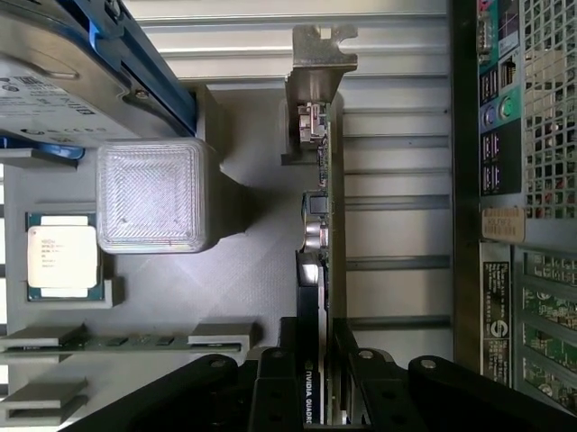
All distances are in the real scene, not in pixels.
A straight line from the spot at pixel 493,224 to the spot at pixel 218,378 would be 17.1 centimetres long.
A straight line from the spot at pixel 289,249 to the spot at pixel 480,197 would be 11.8 centimetres long.
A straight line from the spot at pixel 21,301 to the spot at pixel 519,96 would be 29.9 centimetres long.
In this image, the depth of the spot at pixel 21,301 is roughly 21.4 centimetres.
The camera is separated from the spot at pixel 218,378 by 9.7 centimetres.
